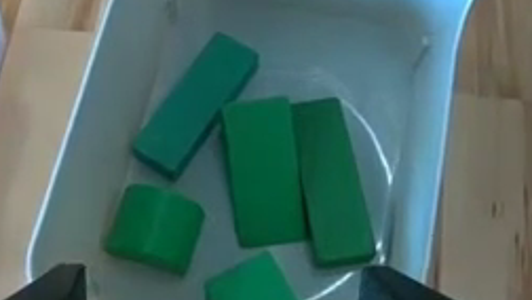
What's the real length of the green block at [220, 70], longest dimension (centimetres)? Roughly is fine. Write numbers in words.
seven centimetres

I want to know how far the green block at [220, 70] is from the camera. In centimetres, please. Roughly is fine. Write numbers in words.
thirty-three centimetres

1.3 centimetres of clearance, enough for the green block at [220, 70]? Answer yes or no.
no

